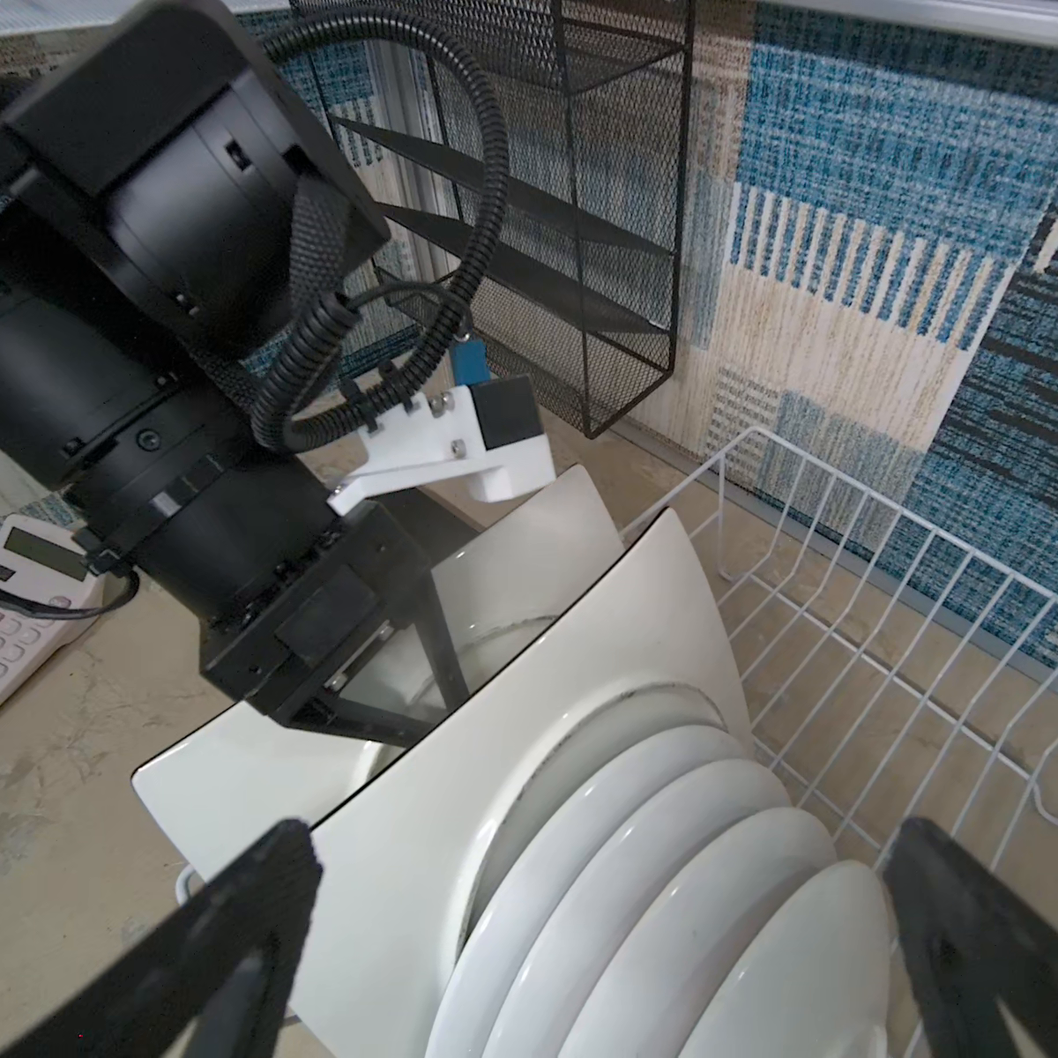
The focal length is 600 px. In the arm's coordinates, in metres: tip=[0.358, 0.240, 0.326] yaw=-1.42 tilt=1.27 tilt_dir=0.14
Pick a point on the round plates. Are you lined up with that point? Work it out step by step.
Round plates: pixel (638, 871)
Spot straight below the gripper: (592, 1021)
Error right in the image ≈ 0.016 m
Error up in the image ≈ 0.039 m
Image right, in the arm's axes = (cos(yaw), sin(yaw)) = (cos(-1.42), sin(-1.42)) = (0.150, -0.989)
Image up, in the arm's axes = (-sin(yaw), cos(yaw)) = (0.989, 0.150)
Move = error right × image right + error up × image up = 0.016 × (0.150, -0.989) + 0.039 × (0.989, 0.150) = (0.041, -0.010) m
Target = tip + move = (0.358, 0.240) + (0.041, -0.010) = (0.399, 0.230) m
Length of the move = √(0.041² + (-0.010)²) = 0.042 m
Lined up (within 0.02 m)? 0.042 ≥ 0.02, so no
